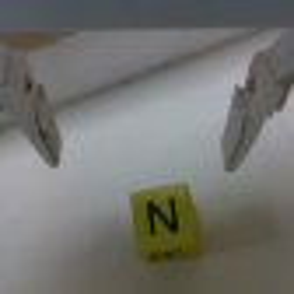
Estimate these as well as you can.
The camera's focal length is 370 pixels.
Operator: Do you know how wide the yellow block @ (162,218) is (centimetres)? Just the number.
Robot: 3.4
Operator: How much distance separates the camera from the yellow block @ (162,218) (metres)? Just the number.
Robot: 0.200
